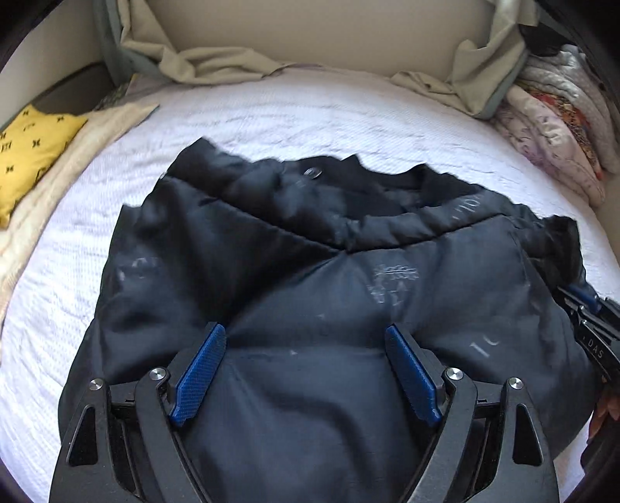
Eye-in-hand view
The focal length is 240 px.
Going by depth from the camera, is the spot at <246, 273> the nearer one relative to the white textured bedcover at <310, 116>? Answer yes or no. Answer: yes
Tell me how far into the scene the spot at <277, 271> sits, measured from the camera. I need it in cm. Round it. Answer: roughly 12cm
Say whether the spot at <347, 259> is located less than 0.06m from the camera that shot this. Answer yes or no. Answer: no
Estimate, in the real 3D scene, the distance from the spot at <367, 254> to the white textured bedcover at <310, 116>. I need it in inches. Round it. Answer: roughly 13in
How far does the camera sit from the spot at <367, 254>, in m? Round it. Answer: roughly 0.13m
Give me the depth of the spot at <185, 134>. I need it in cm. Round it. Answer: roughly 33cm
